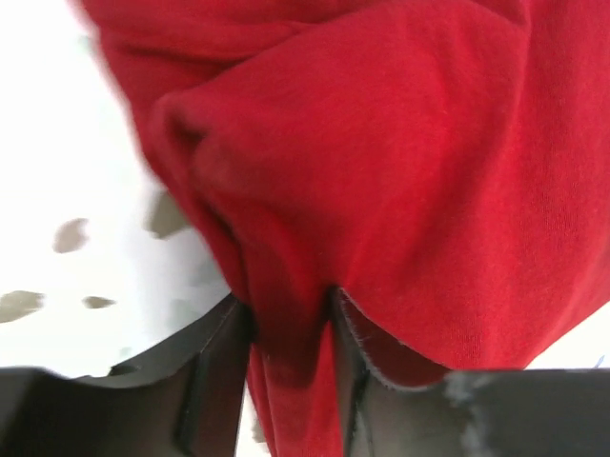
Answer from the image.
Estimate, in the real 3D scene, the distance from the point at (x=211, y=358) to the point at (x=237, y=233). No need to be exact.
5 centimeters
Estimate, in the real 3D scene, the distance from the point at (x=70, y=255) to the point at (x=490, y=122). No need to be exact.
16 centimeters
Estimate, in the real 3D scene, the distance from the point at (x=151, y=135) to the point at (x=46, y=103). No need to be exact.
3 centimeters
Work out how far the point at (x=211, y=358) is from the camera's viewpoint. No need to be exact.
8 centimeters
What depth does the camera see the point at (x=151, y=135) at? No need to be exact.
11 centimeters
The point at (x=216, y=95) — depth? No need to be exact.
11 centimeters
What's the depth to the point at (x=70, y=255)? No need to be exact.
12 centimeters
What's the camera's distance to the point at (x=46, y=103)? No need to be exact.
10 centimeters
